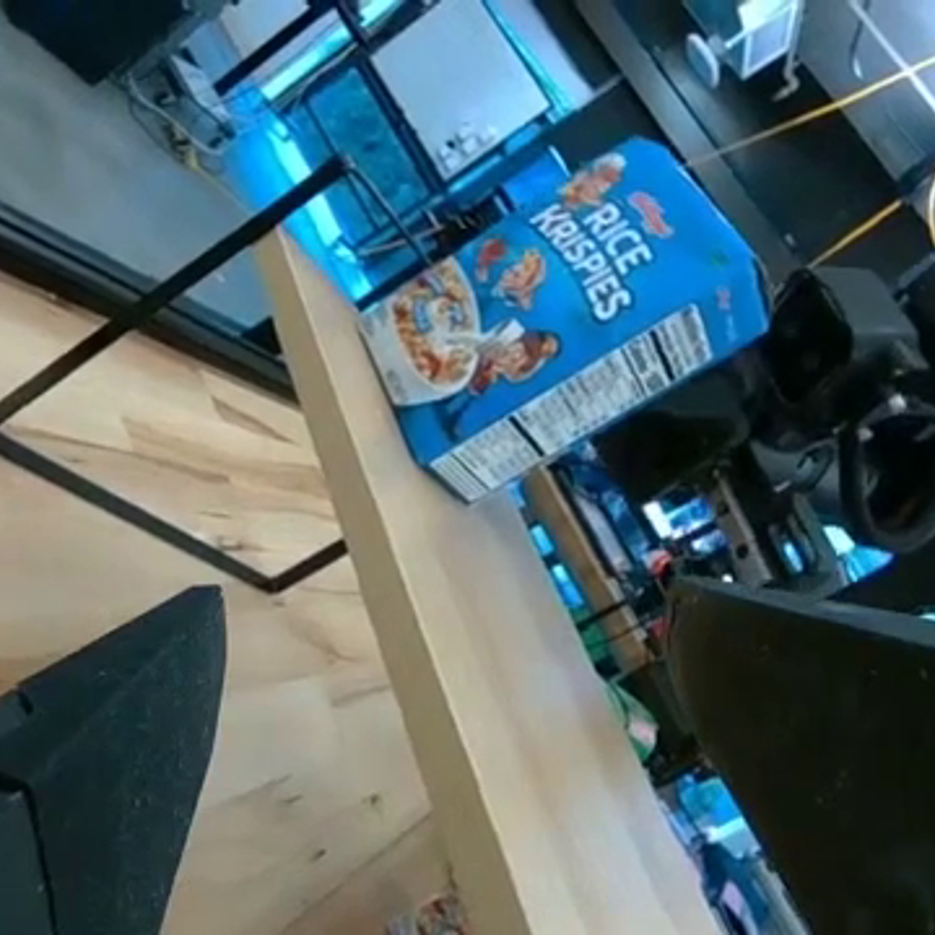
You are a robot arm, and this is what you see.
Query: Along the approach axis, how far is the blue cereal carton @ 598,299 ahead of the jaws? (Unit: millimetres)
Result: 163
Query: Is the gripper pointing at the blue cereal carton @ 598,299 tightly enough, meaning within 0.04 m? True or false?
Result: False
